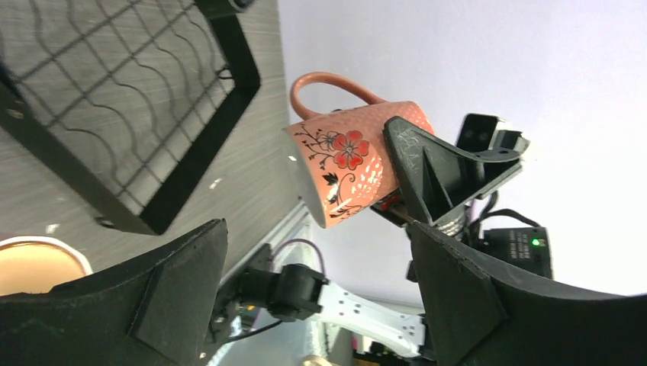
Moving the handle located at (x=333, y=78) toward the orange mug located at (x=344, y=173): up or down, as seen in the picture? Down
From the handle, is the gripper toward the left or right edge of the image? Left
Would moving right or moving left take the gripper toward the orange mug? Right
